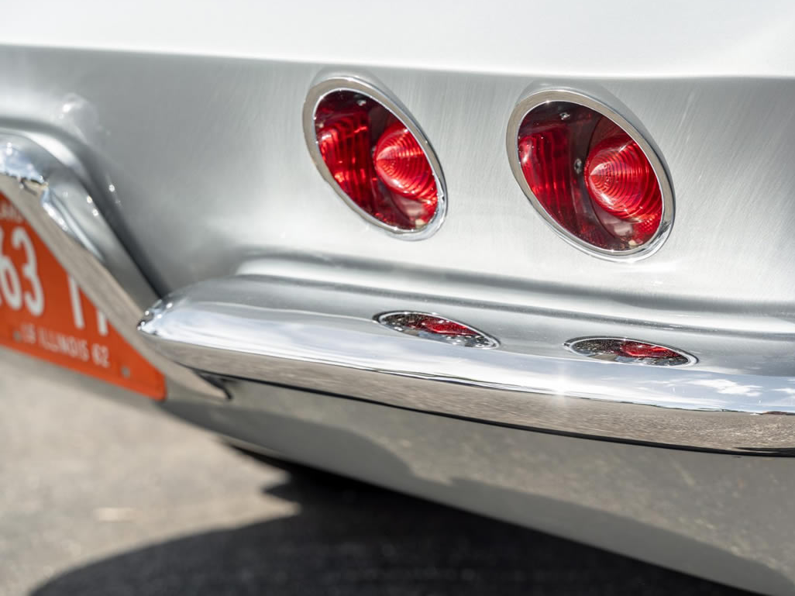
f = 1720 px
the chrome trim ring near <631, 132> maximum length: 0.121 metres
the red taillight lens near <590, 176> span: 0.109 metres
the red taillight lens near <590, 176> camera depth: 1.050 metres
